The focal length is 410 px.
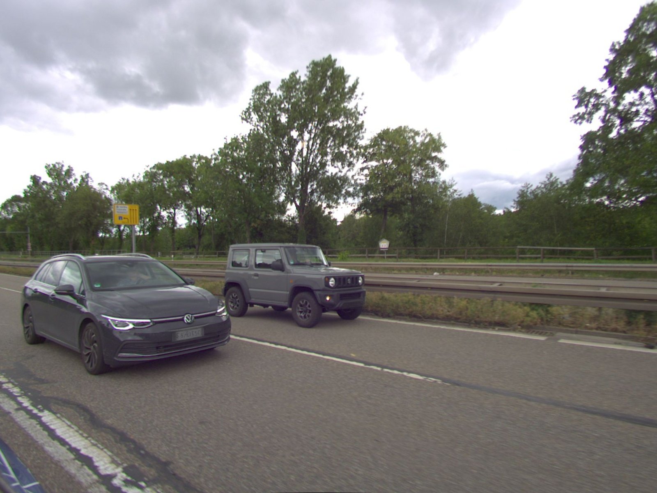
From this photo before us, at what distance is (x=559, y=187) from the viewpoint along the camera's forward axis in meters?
32.0

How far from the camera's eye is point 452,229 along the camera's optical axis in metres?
36.6

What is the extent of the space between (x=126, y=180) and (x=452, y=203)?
5072 cm

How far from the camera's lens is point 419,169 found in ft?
111

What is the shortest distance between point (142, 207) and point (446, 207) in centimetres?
4204

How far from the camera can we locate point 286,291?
9356 mm

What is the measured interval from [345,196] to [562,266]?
25.6m

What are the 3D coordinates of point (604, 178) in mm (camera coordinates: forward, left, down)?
(25203, -16813, -3995)

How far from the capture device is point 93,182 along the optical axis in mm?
73142

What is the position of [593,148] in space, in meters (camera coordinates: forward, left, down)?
(29.71, -19.00, -6.84)

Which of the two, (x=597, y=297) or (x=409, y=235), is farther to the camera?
(x=409, y=235)

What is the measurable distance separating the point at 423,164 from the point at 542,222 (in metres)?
10.3

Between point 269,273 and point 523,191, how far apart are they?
1185 inches

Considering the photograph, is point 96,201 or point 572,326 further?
point 96,201

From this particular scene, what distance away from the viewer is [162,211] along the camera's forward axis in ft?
183

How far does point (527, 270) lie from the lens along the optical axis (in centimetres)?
2290

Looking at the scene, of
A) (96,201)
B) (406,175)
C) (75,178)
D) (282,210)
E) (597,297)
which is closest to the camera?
(597,297)

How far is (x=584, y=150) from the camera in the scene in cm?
2921

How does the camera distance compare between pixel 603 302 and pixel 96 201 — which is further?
pixel 96 201

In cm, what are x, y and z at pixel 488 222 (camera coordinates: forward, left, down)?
(3524, -1368, -201)

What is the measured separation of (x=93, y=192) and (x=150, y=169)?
41.9 feet

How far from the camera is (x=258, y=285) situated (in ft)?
31.0

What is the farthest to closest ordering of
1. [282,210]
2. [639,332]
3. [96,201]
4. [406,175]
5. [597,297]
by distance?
[96,201], [282,210], [406,175], [597,297], [639,332]
